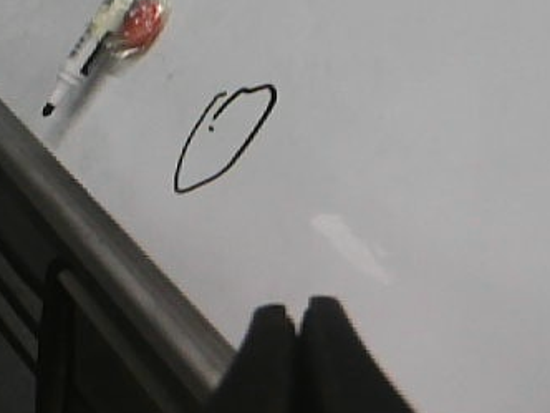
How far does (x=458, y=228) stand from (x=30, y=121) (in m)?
0.278

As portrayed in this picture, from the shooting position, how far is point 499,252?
305mm

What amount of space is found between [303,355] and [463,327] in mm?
220

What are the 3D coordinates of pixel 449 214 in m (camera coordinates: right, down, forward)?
(0.069, 0.003, 0.321)

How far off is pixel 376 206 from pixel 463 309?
5.8 centimetres

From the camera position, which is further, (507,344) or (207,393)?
(207,393)

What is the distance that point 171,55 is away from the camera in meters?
0.436

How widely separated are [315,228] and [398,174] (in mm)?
43

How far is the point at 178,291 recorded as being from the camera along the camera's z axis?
0.382 metres

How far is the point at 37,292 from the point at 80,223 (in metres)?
0.191

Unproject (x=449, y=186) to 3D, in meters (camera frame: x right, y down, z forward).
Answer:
(0.070, -0.008, 0.325)

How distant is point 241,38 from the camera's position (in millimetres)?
413

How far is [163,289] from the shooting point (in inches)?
15.19

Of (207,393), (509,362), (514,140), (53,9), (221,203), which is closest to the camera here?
(509,362)

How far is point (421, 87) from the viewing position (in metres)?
0.346

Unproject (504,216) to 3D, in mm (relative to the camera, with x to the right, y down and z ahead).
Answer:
(88, 4, 309)

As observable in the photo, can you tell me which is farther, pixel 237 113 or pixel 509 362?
pixel 237 113

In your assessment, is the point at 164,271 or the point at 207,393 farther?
the point at 164,271

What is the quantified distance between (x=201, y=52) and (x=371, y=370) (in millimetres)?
349

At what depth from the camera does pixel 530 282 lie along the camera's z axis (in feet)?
0.971

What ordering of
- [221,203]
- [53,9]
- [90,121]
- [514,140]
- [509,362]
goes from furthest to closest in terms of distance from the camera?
[53,9], [90,121], [221,203], [514,140], [509,362]

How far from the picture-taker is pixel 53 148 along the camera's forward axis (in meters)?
0.464

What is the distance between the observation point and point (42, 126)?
47.5 cm
